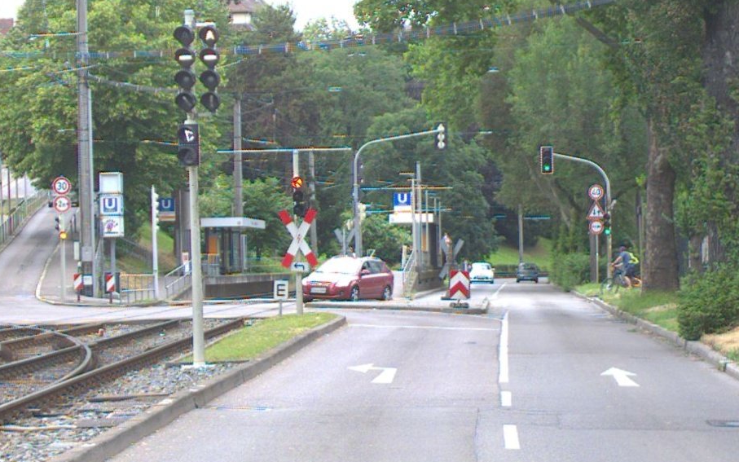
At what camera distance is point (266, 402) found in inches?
1192

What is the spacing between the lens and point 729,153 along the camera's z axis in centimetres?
4632

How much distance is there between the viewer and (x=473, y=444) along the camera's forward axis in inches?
941

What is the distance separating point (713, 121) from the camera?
54.6m

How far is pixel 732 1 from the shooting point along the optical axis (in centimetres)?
4548
